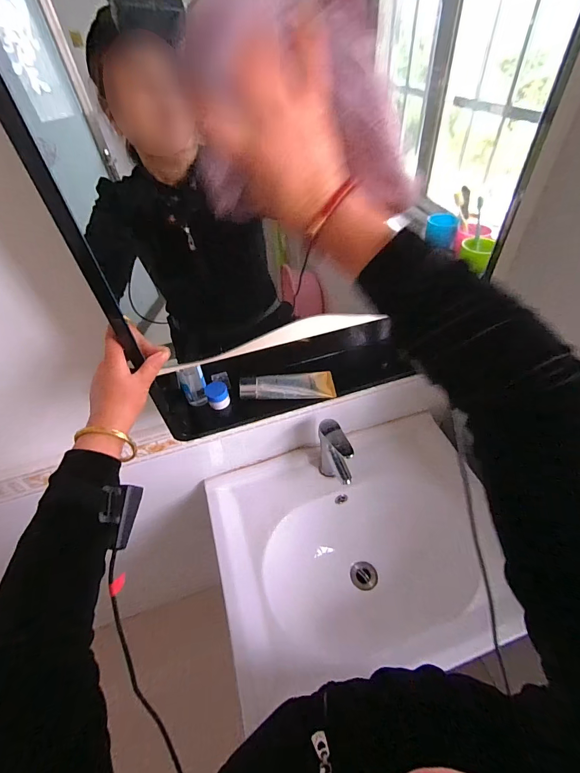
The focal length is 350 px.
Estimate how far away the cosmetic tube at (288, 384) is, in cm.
60.8
